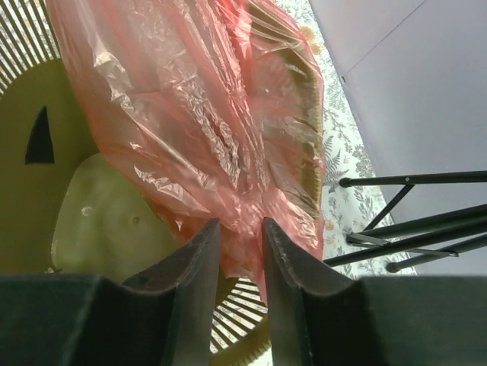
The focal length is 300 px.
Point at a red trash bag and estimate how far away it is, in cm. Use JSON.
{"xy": [198, 93], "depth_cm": 15.3}
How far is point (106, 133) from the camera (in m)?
0.153
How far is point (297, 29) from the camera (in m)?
0.212
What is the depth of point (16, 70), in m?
0.240
